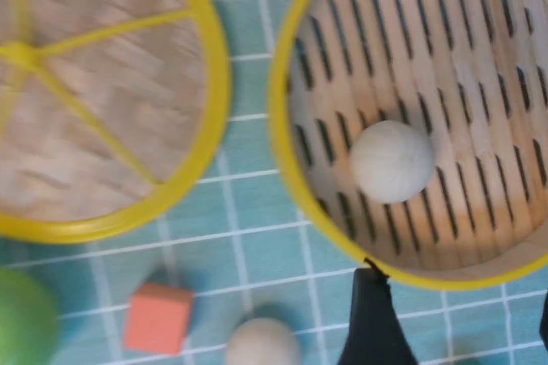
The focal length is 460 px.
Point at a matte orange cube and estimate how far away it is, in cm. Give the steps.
Pixel: (159, 303)
Endpoints: (128, 314), (188, 324)
Span in pixels = sqrt((188 - 128)**2 + (324 - 314)**2) = 61 px
Actual span ~ 3.6 cm
Distance from the camera = focal length * actual span / span in pixels = 460 * 3.6 / 61 = 27.1 cm
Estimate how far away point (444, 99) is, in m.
0.29
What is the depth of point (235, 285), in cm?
31.7
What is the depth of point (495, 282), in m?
0.28
